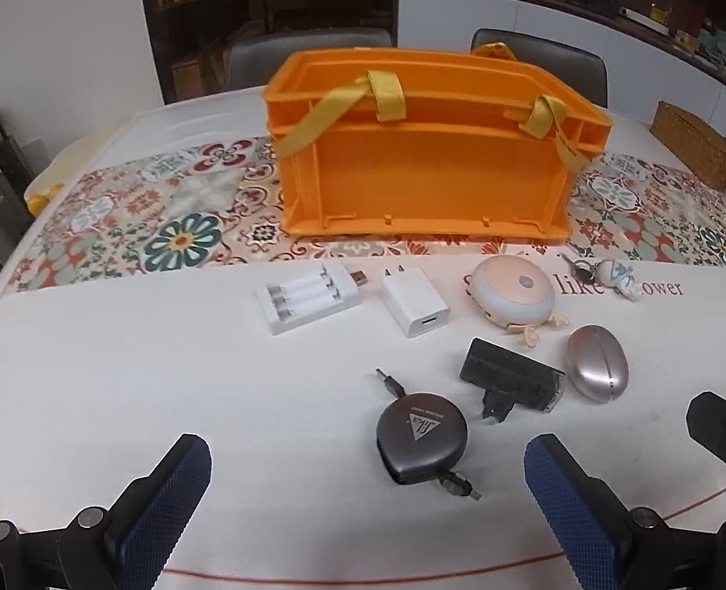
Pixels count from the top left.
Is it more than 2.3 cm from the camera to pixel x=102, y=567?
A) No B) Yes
B) Yes
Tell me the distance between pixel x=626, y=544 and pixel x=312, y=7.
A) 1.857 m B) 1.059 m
A) 1.857 m
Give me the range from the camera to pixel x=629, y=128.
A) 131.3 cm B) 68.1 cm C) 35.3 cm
B) 68.1 cm
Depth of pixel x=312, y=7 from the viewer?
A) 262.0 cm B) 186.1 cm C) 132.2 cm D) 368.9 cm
C) 132.2 cm
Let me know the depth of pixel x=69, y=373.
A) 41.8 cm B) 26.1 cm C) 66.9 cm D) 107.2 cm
B) 26.1 cm
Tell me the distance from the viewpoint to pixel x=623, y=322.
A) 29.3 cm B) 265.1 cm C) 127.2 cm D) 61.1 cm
A) 29.3 cm
